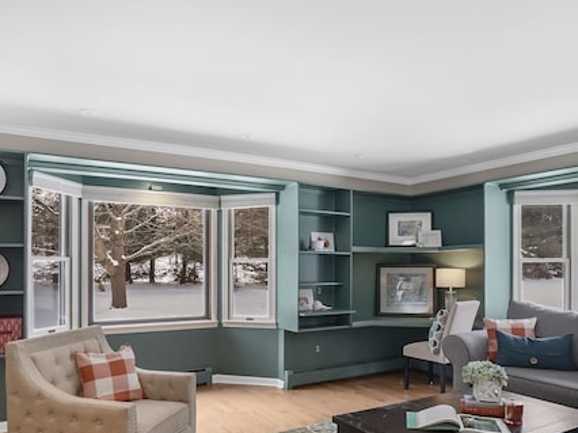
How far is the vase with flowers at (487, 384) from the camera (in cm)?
268.9
